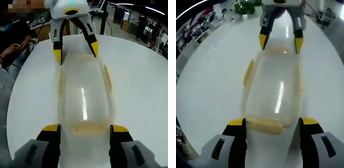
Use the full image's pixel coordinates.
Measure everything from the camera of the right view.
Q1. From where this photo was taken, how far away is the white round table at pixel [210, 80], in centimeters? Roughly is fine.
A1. 20

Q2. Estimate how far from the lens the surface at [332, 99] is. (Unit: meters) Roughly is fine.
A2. 0.10

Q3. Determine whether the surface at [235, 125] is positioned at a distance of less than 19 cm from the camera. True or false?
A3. True.

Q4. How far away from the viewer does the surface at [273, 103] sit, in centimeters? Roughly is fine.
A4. 13

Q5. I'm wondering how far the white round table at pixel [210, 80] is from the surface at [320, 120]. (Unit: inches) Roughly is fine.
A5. 12

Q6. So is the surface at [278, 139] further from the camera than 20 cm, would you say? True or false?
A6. False.

